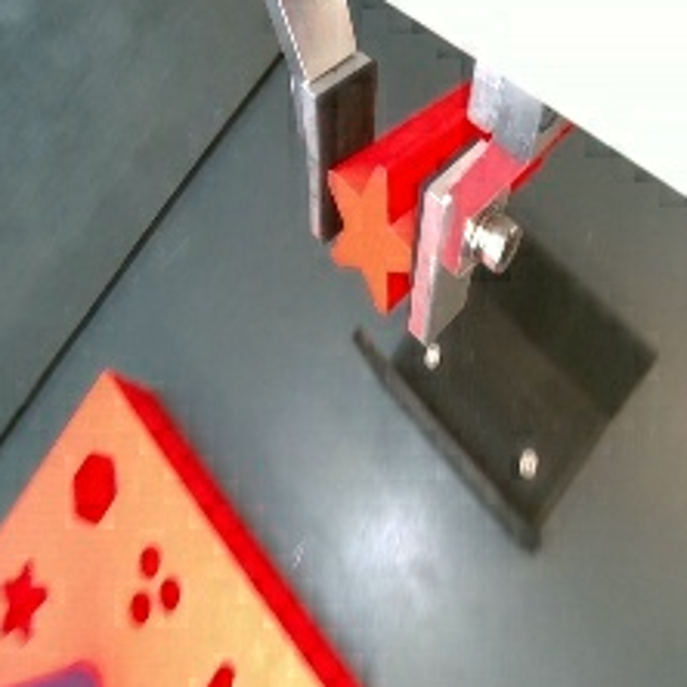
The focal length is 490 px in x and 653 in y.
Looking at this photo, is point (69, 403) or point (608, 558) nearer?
point (608, 558)

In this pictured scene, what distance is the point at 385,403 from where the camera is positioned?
323mm

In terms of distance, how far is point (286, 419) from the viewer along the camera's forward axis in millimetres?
340

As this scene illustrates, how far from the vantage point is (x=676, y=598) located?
25.5 cm

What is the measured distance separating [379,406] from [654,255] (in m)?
0.187

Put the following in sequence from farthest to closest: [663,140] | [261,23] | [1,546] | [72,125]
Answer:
1. [261,23]
2. [72,125]
3. [1,546]
4. [663,140]

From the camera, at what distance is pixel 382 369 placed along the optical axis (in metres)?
0.262

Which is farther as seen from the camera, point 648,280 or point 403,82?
point 403,82

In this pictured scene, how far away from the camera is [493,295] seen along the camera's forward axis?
310 mm

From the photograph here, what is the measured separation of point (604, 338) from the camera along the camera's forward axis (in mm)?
266

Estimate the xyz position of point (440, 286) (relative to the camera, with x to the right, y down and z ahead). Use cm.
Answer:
(2.5, -1.1, 12.2)

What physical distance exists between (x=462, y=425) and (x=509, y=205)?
4.70 inches

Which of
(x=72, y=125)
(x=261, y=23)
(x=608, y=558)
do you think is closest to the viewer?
(x=608, y=558)

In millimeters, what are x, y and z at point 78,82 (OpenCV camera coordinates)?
(-194, -144, 360)

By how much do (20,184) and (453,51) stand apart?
13.07 inches

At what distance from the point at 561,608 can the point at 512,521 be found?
78mm

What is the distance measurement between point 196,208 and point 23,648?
0.849 feet

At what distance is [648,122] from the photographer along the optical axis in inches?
2.65

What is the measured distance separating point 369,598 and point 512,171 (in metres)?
0.242

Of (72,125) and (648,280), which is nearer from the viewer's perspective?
(648,280)

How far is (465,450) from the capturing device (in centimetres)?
29.5

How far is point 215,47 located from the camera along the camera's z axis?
0.385 m

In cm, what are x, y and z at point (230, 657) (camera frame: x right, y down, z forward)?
(-6.2, 13.0, 26.4)
